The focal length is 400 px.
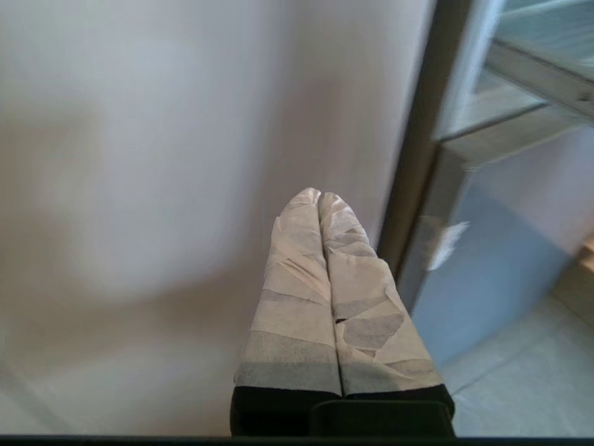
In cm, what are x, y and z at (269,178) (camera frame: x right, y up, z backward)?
(-3.6, 5.6, -50.2)

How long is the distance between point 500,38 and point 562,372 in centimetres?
99.2

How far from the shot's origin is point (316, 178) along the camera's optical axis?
0.531 m

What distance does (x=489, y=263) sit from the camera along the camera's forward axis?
71.3 cm

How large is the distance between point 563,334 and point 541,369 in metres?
0.148

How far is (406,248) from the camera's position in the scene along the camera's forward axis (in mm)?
626

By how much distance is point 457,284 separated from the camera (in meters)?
0.702

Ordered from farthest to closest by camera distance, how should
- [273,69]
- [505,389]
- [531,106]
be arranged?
1. [505,389]
2. [531,106]
3. [273,69]

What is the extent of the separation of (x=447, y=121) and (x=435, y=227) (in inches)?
5.59

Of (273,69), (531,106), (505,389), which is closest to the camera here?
(273,69)

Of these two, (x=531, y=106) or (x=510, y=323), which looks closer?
(x=531, y=106)

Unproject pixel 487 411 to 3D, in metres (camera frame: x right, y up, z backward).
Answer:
(0.477, -0.474, -1.026)

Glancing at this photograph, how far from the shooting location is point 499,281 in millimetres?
831

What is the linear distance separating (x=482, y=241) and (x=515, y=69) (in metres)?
0.254

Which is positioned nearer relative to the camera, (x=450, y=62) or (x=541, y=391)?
(x=450, y=62)

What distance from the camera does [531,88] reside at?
1.563 feet

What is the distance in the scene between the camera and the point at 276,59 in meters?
0.396

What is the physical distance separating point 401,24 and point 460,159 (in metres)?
0.169

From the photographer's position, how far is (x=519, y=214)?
63.5cm

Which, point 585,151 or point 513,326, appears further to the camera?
point 513,326

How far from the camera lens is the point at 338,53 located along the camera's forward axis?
1.360ft

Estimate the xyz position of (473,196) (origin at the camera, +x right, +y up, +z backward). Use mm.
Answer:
(218, 33, -511)

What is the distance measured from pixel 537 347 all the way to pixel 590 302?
263 millimetres
